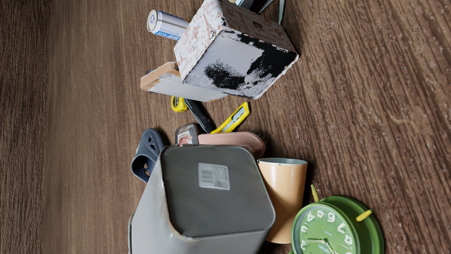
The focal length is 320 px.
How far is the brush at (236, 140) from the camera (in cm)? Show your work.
Opposite edges: (199, 134), (264, 152)
Physical size across the line of sight ≈ 12.6 cm
Size in pixels = √((264 − 199)² + (152 − 134)²) = 67 px
Distance from the camera = focal length × physical size ÷ size in pixels = 320 × 12.6 ÷ 67 = 60.2 cm
